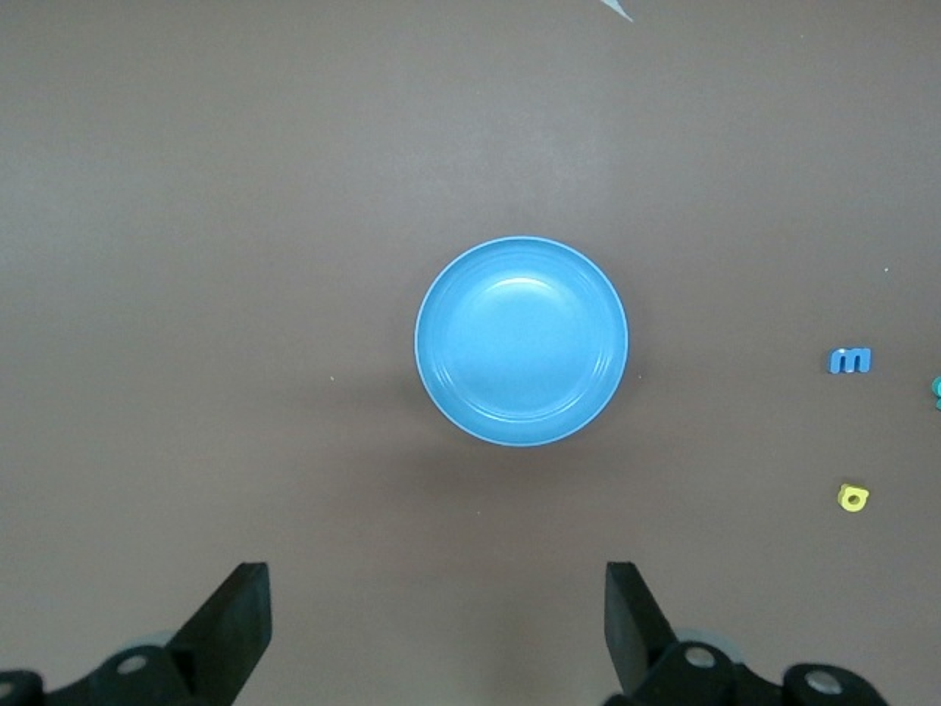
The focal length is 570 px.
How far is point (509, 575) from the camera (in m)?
0.594
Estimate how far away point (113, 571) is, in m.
0.612
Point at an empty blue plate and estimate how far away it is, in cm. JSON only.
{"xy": [522, 341], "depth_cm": 54.6}
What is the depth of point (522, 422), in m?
0.551
